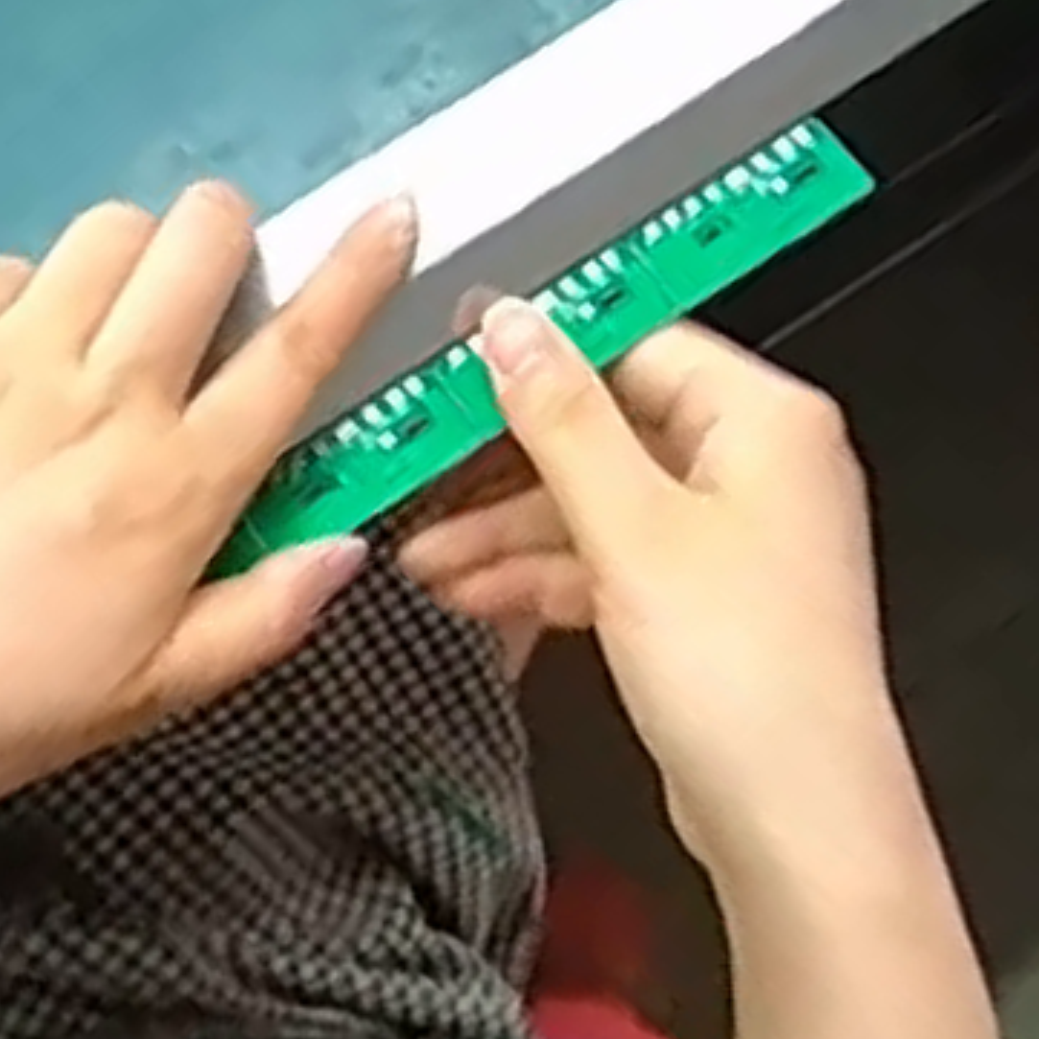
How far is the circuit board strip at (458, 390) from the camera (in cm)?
39.8
